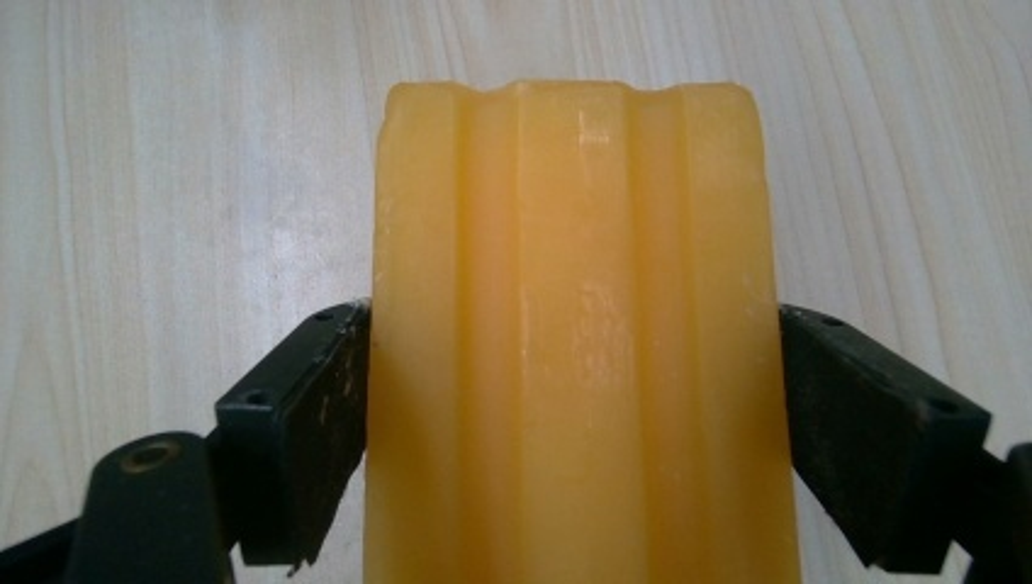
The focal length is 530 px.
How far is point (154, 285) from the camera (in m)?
0.178
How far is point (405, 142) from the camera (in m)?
0.087
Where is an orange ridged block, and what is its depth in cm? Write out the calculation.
Location: (578, 461)
Edge pixels: (373, 333), (777, 333)
Span in the image = 777 - 373 = 404 px
Actual span ≈ 6.4 cm
Depth = focal length × actual span / span in the image = 530 × 6.4 / 404 = 8.4 cm
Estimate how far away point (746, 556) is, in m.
0.078
